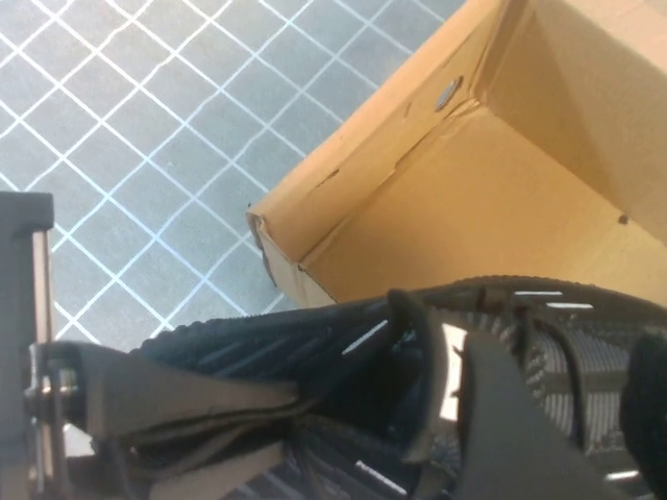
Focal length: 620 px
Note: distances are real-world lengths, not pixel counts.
the point at (582, 225) to the point at (315, 172) straight line: 21.2cm
the point at (541, 49) to the point at (22, 472) straight line: 35.2cm
the point at (140, 170) to the point at (205, 204) straight line: 5.7cm
the point at (249, 25) camera depth: 49.9cm
